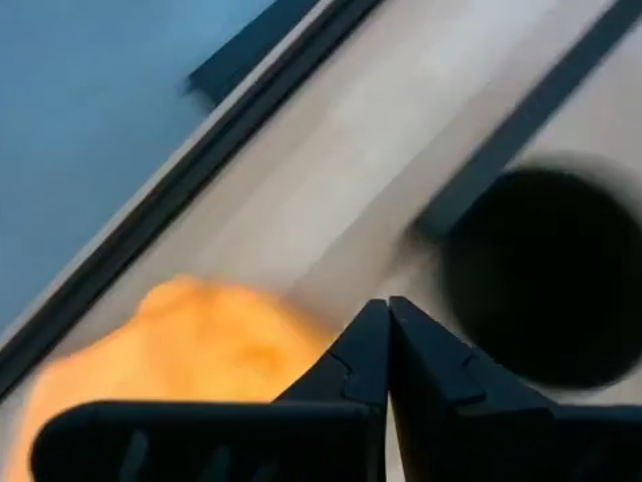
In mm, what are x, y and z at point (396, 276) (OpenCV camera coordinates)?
(55, 26, 310)

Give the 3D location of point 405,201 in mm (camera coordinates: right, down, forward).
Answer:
(62, -29, 312)

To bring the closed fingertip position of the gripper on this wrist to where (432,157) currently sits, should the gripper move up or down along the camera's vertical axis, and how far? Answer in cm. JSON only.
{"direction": "up", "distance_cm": 8.1}

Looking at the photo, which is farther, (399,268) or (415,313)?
(399,268)

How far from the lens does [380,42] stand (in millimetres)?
327

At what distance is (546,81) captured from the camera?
0.309m

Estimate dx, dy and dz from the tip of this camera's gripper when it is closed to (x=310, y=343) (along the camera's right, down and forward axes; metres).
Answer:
(-0.023, 0.044, 0.163)

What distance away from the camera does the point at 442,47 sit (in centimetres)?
32.1

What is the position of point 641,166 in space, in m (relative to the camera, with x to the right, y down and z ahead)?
(0.200, -0.047, 0.257)

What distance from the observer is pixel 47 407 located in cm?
31.3

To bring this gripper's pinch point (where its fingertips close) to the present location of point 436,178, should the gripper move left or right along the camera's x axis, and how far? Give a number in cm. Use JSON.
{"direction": "right", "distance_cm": 6.6}

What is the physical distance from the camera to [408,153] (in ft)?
1.041

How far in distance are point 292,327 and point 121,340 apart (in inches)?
5.14

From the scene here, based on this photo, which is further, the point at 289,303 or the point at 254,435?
the point at 289,303

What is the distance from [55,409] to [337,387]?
33.0 cm

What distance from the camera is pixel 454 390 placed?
0.198 feet

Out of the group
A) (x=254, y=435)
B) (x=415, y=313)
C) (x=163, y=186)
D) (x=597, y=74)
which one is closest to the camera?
(x=254, y=435)

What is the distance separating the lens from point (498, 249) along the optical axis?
27.0 centimetres

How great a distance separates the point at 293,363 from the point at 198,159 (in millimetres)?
159

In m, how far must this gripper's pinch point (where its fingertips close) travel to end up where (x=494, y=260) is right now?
0.187

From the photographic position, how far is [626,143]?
25.9cm

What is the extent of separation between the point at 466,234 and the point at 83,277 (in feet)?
0.899

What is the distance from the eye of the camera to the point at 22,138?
1052 millimetres

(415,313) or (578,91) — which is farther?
(578,91)

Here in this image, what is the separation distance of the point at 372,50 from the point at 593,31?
0.164 meters

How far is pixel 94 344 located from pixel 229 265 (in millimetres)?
112

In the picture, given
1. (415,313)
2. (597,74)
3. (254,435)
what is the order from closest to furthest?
(254,435) → (415,313) → (597,74)
